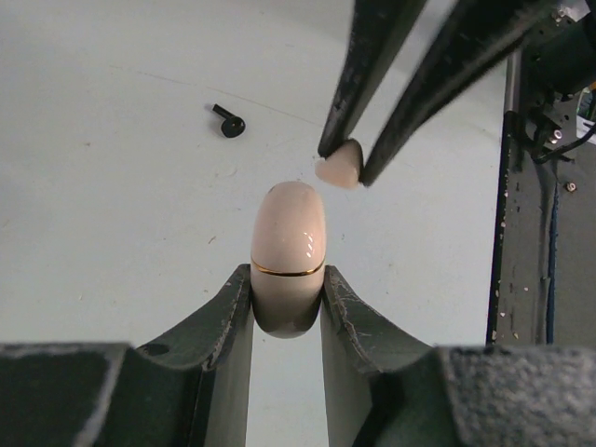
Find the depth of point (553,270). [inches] 14.8 in.
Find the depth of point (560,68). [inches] 16.3 in.
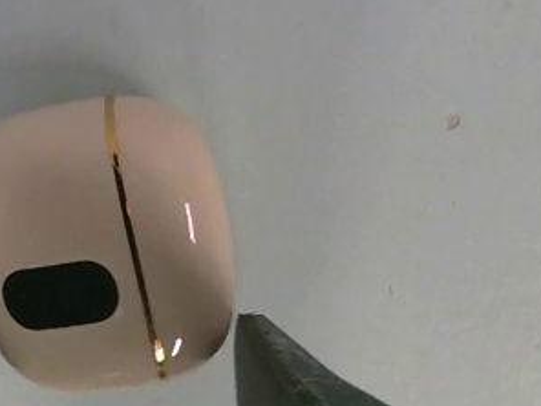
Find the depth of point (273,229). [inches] 6.0 in.
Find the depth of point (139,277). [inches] 5.0 in.
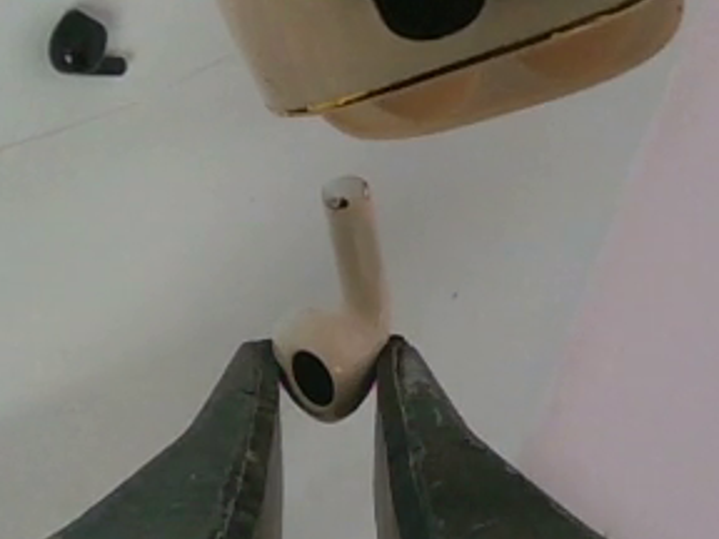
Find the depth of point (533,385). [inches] 30.9 in.
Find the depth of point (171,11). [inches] 12.7 in.
